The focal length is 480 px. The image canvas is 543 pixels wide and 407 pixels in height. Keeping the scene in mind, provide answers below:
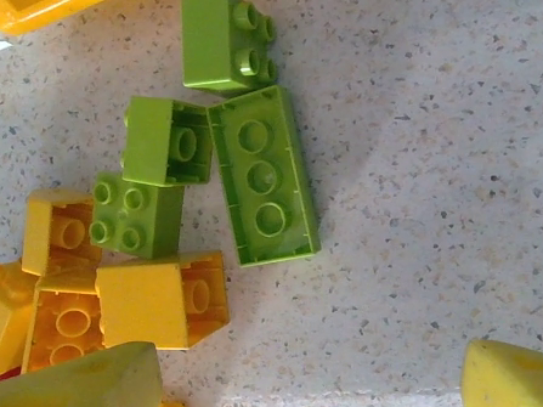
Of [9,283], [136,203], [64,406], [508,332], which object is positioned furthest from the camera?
[9,283]

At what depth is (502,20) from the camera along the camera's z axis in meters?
0.154

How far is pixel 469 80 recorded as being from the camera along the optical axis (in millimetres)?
160

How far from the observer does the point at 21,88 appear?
0.242 metres

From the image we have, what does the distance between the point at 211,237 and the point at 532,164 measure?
4.99 inches

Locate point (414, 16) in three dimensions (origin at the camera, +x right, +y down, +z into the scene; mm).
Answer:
(52, -67, 165)

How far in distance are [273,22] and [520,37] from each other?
9.1 centimetres

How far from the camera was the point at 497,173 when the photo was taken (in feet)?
0.519

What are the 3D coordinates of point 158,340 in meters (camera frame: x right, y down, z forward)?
(-0.041, 0.051, 0.180)

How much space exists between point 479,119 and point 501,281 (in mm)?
57

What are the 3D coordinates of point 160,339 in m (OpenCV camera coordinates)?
(-0.040, 0.050, 0.180)

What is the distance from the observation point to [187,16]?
0.544 ft

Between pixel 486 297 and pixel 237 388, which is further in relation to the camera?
pixel 237 388

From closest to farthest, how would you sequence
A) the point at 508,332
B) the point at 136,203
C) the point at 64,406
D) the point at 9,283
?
the point at 64,406 → the point at 508,332 → the point at 136,203 → the point at 9,283

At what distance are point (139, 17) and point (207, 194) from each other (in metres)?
0.085

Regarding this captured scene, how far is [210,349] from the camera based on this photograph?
20.8 cm

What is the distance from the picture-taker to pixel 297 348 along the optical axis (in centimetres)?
19.3

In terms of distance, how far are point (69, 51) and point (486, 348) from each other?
22.1 cm

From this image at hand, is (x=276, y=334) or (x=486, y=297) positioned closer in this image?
(x=486, y=297)

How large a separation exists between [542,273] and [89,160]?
196mm

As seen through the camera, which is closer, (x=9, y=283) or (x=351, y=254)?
(x=351, y=254)

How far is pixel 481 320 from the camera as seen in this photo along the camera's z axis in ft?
0.537

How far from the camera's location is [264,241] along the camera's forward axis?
0.186m
